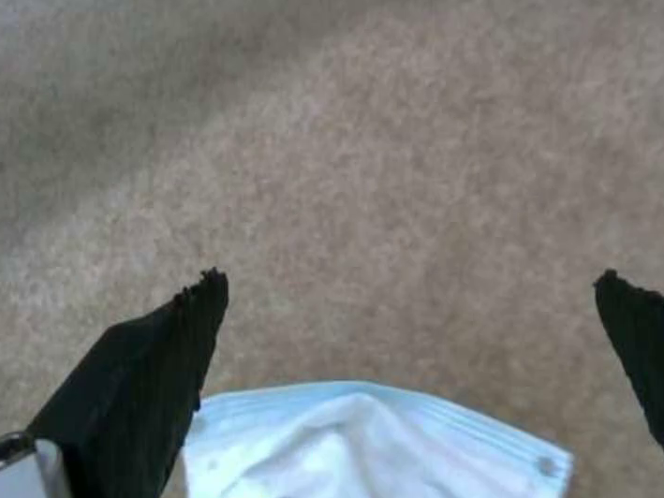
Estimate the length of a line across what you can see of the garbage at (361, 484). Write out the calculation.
Real size ≈ 16.9 cm
Edge pixels: (186, 487), (569, 481)
Apparent size = √((569 − 186)² + (487 − 481)²) = 383 px
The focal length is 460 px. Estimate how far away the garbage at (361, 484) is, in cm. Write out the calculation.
Depth = focal length × real size / apparent size = 460 × 16.9 / 383 = 20.3 cm
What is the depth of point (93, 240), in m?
0.27
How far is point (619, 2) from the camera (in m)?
0.33
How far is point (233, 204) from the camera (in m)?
0.28
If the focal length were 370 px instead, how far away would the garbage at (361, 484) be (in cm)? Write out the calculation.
Depth = focal length × real size / apparent size = 370 × 16.9 / 383 = 16.3 cm
